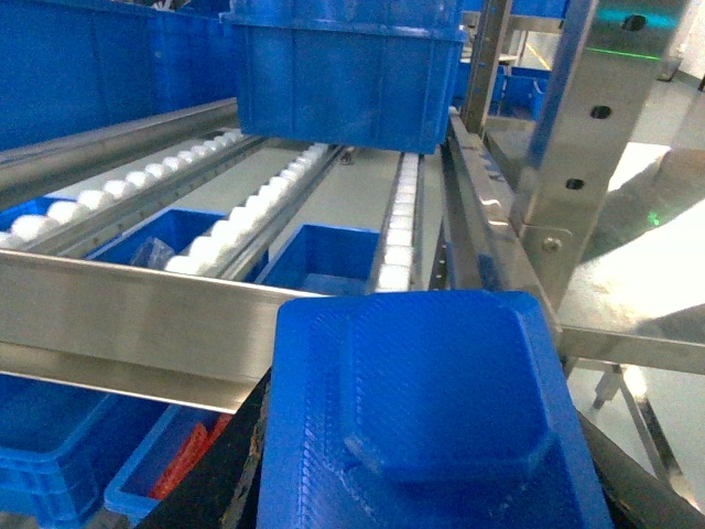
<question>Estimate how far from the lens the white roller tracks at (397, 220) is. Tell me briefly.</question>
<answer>About 42.1cm from the camera.</answer>
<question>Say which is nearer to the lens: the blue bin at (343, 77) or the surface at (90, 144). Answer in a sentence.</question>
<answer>The surface at (90, 144) is closest.</answer>
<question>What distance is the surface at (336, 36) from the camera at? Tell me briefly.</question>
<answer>Roughly 61.0cm from the viewpoint.</answer>
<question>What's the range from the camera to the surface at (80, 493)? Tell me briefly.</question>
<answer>Approximately 64.6cm.</answer>
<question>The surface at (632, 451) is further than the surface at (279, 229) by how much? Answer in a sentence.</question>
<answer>That's about 76.3cm.</answer>
